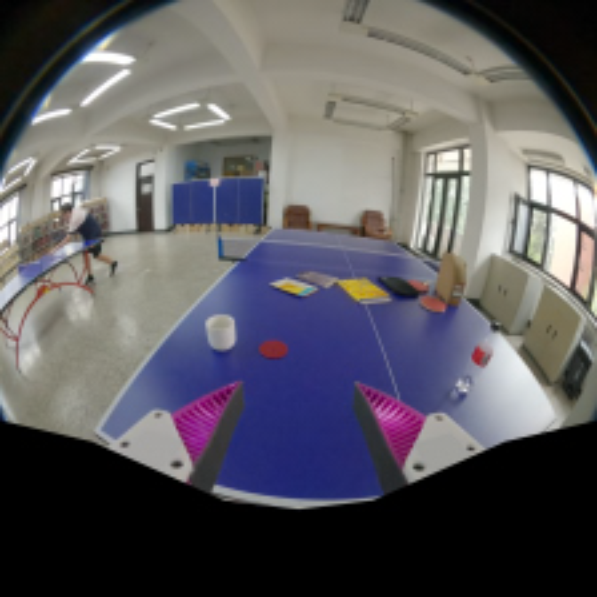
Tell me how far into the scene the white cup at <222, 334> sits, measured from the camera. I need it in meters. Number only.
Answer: 0.659
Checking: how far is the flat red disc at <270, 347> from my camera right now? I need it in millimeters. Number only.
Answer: 719
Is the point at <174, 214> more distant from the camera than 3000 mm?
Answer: yes
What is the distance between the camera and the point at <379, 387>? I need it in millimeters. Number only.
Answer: 585
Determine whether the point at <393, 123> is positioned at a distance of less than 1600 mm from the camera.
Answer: no
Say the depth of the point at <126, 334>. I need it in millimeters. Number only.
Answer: 1835
